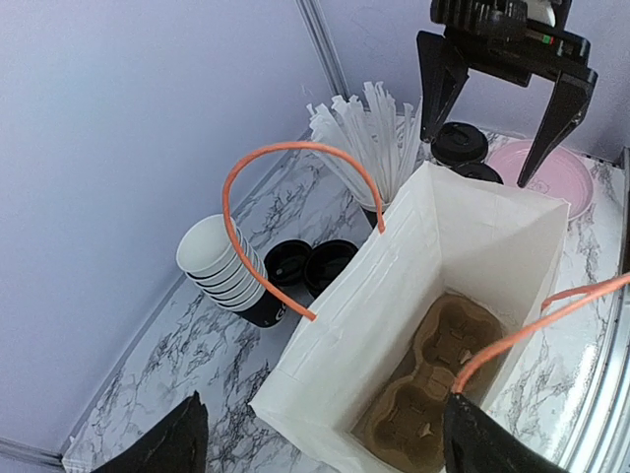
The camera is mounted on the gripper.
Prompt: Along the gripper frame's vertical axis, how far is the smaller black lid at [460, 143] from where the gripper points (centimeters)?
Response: It's 4 cm up.

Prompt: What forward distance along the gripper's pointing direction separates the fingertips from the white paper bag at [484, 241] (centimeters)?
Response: Estimated 18 cm.

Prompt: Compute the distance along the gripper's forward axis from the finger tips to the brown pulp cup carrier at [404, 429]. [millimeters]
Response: 164 mm more.

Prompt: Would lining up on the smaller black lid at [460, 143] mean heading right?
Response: Yes

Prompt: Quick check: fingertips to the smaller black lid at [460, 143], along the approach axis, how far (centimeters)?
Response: 40 cm in the pointing direction.

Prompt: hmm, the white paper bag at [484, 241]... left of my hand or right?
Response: For the white paper bag at [484, 241], it's right.

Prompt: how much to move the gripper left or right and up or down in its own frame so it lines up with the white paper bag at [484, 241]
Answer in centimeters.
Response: Go 14 cm right and 2 cm down.

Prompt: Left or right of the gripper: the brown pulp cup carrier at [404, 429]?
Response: Hmm, right.

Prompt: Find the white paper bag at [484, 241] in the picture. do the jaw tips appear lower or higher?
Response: The jaw tips are lower in the picture.

